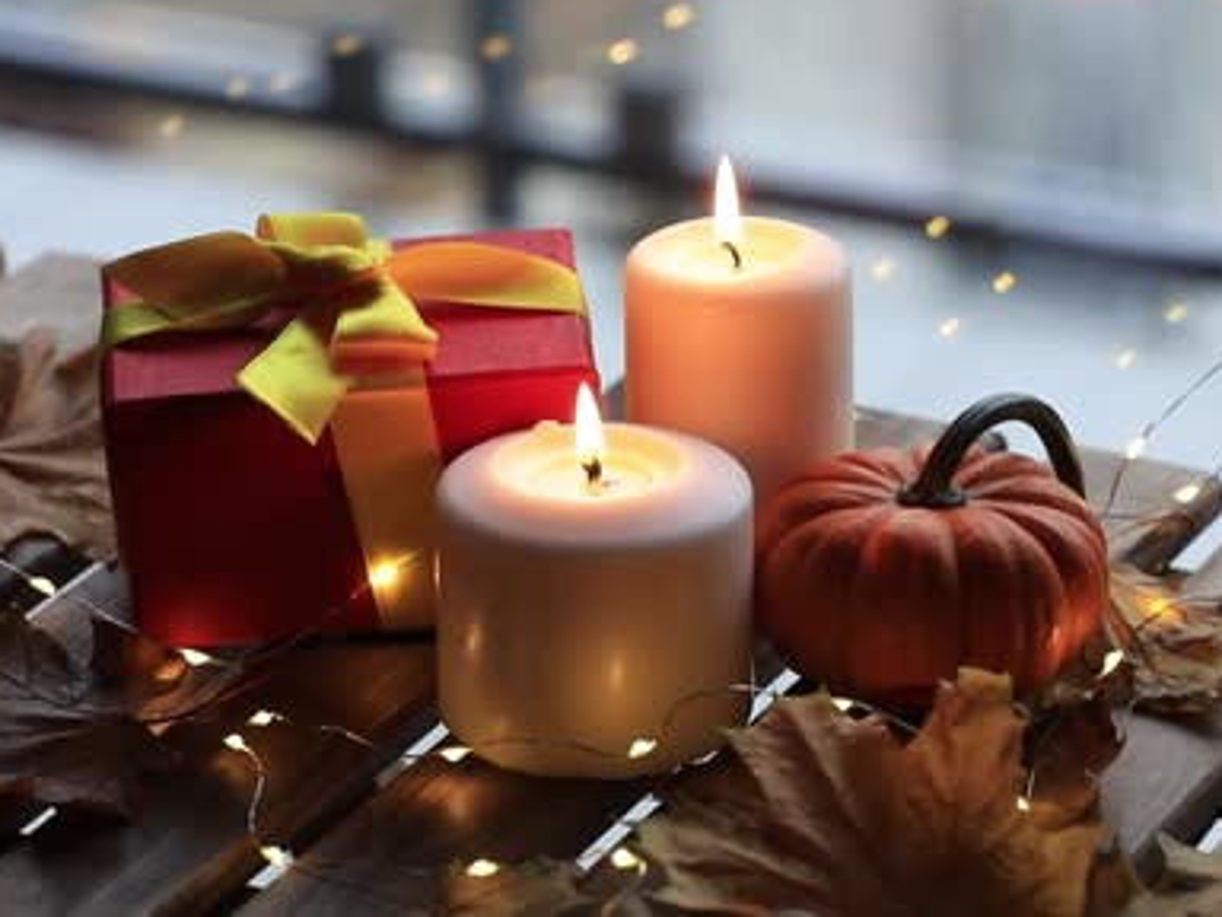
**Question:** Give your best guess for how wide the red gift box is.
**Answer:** 13 centimetres

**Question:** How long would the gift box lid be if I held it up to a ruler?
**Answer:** 12 centimetres

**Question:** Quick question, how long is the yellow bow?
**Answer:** 12 centimetres

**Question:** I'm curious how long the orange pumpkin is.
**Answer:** 9 centimetres

